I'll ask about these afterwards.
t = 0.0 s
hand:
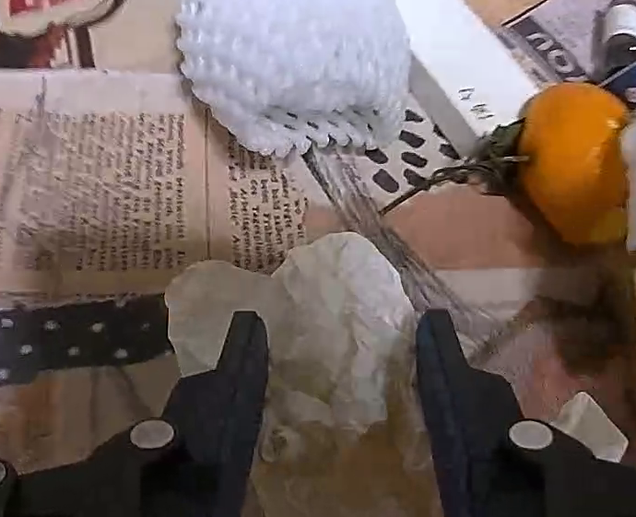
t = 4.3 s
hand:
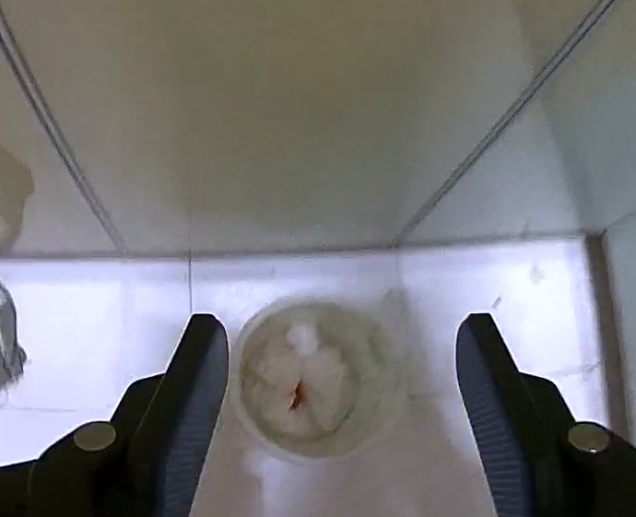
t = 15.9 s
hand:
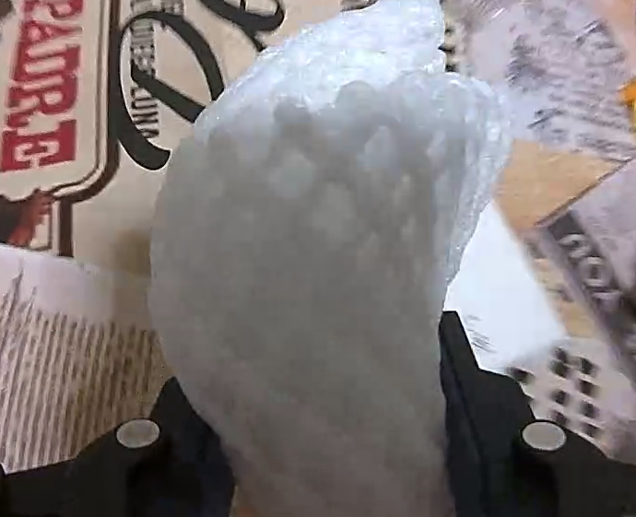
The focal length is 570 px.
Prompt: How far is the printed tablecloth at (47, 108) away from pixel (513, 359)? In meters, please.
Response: About 0.233 meters

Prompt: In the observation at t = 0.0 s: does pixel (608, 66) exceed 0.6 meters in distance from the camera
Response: No

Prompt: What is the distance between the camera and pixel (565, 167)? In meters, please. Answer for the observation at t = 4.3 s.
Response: About 0.529 meters

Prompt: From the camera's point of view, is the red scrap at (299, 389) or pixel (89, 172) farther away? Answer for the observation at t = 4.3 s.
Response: The red scrap at (299, 389)

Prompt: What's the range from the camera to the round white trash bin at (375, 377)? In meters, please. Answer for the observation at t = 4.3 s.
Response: About 0.669 meters

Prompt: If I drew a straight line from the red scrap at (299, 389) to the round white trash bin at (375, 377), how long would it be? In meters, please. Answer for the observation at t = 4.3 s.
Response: About 0.098 meters

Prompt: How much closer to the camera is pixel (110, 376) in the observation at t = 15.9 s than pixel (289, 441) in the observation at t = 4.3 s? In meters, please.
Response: 0.487 meters

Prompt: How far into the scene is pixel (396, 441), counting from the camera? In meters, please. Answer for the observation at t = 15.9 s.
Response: About 0.087 meters

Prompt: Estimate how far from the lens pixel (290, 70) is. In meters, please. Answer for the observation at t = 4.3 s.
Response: About 0.325 meters

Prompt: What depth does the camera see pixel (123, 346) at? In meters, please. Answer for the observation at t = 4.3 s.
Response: About 0.715 meters

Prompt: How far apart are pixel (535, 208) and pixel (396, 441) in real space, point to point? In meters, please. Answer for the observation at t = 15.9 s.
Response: About 0.206 meters

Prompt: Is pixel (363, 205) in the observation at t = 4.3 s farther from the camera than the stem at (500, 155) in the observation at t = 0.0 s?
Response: Yes

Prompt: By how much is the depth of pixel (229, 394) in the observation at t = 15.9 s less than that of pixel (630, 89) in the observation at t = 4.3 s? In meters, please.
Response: 0.285 meters

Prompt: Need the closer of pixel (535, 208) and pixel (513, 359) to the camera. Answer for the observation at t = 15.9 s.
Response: Pixel (513, 359)

